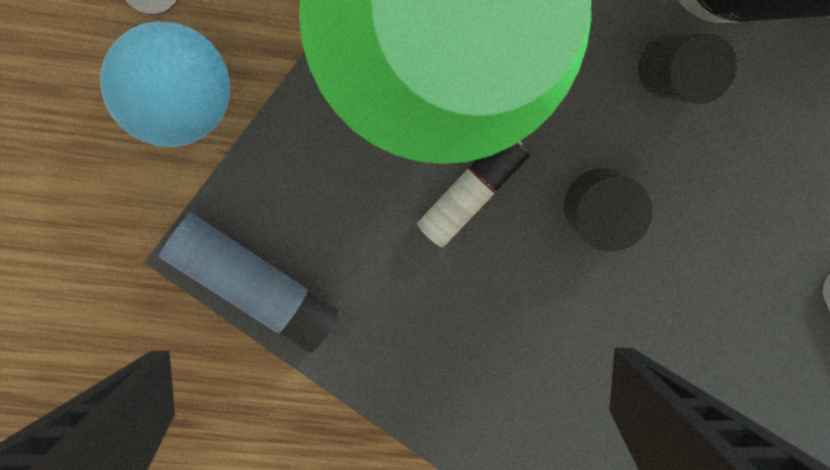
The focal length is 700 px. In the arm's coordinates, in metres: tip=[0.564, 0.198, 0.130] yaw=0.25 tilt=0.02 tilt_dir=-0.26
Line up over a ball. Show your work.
Ball: at (164, 84)
Spot straight below the gripper: (386, 195)
Gap right in the picture ~ -0.071 m
Gap up in the picture ~ 0.045 m
Picture right, in the arm's axes = (cos(yaw), sin(yaw)) = (cos(0.25), sin(0.25)) = (0.969, 0.247)
Picture up, in the arm's axes = (-sin(yaw), cos(yaw)) = (-0.247, 0.969)
Move = gap right * picture right + gap up * picture up = -0.071 * (0.969, 0.247) + 0.045 * (-0.247, 0.969) = (-0.080, 0.026) m
Goal = tip + move = (0.564, 0.198) + (-0.080, 0.026) = (0.484, 0.224) m
Length of the move = sqrt((-0.080)**2 + 0.026**2) = 0.084 m
Lined up before moving (within 0.02 m)? 0.084 >= 0.02, so no
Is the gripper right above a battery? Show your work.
Battery: at (471, 193)
Spot straight below the gripper: (386, 195)
Gap right in the picture ~ 0.033 m
Gap up in the picture ~ 0.004 m
Picture right, in the arm's axes = (cos(yaw), sin(yaw)) = (cos(0.25), sin(0.25)) = (0.969, 0.247)
Picture up, in the arm's axes = (-sin(yaw), cos(yaw)) = (-0.247, 0.969)
Move = gap right * picture right + gap up * picture up = 0.033 * (0.969, 0.247) + 0.004 * (-0.247, 0.969) = (0.031, 0.012) m
Goal = tip + move = (0.564, 0.198) + (0.031, 0.012) = (0.595, 0.210) m
Length of the move = sqrt(0.031**2 + 0.012**2) = 0.033 m
Lined up (within 0.02 m)? 0.033 >= 0.02, so no
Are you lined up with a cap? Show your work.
Cap: at (608, 210)
Spot straight below the gripper: (386, 195)
Gap right in the picture ~ 0.085 m
Gap up in the picture ~ -0.002 m
Picture right, in the arm's axes = (cos(yaw), sin(yaw)) = (cos(0.25), sin(0.25)) = (0.969, 0.247)
Picture up, in the arm's axes = (-sin(yaw), cos(yaw)) = (-0.247, 0.969)
Move = gap right * picture right + gap up * picture up = 0.085 * (0.969, 0.247) + (-0.002) * (-0.247, 0.969) = (0.083, 0.019) m
Goal = tip + move = (0.564, 0.198) + (0.083, 0.019) = (0.647, 0.217) m
Length of the move = sqrt(0.083**2 + 0.019**2) = 0.085 m
Lined up (within 0.02 m)? 0.085 >= 0.02, so no
